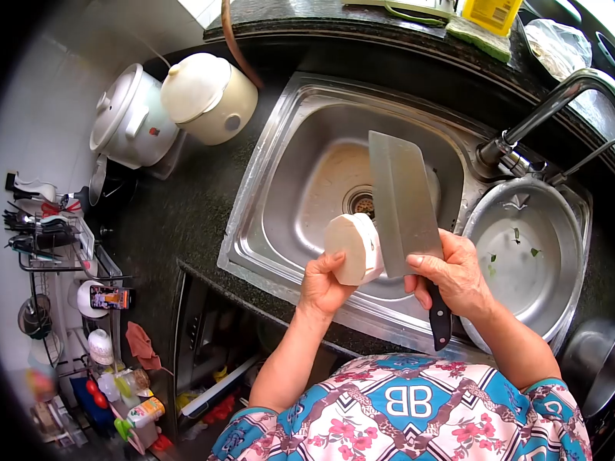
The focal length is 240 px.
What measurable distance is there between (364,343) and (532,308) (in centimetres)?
38.9

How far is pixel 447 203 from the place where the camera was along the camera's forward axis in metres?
0.484

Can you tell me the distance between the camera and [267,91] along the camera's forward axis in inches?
17.95

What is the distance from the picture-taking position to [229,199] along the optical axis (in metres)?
0.468

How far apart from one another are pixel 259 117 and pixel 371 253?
0.378 metres

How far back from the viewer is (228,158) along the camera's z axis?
47.2 cm

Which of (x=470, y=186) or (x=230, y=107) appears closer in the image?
(x=470, y=186)

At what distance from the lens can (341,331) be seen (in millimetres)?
389

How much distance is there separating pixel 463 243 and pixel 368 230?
0.357ft

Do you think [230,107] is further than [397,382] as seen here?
Yes

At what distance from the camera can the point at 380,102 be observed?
1.304ft

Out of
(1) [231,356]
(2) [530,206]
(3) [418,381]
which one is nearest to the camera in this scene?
(3) [418,381]

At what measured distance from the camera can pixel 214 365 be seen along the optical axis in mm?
913

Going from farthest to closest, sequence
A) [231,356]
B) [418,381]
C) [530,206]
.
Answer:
1. [231,356]
2. [530,206]
3. [418,381]

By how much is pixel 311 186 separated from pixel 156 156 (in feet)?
1.489

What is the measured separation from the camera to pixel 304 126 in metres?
0.461

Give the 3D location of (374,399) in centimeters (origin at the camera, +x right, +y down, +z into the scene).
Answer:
(5.8, 16.1, 17.6)

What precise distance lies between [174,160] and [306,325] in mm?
516

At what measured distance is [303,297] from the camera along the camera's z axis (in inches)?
12.57

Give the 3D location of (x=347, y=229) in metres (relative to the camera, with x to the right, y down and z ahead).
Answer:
(0.047, -0.001, 0.274)

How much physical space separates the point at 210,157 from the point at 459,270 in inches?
20.35

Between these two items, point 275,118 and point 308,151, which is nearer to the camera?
point 275,118

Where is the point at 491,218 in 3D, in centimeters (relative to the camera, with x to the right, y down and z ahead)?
(36.2, -2.5, 36.3)
